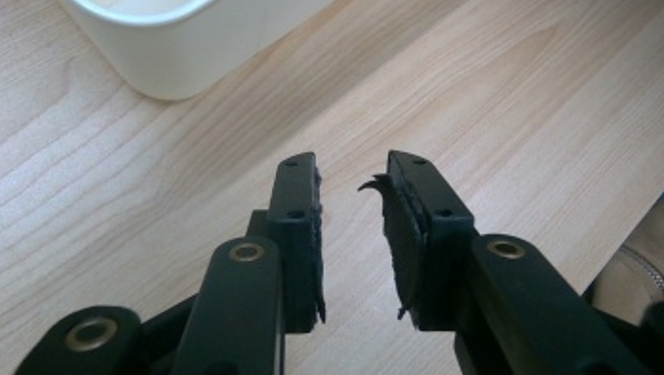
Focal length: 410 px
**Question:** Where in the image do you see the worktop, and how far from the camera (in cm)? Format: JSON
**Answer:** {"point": [539, 80], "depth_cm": 25.2}

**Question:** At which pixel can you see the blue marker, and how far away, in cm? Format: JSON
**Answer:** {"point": null, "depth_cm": null}

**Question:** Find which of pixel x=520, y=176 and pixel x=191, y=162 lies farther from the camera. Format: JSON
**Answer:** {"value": "pixel x=520, y=176"}

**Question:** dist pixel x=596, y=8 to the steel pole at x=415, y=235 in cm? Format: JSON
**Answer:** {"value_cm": null}

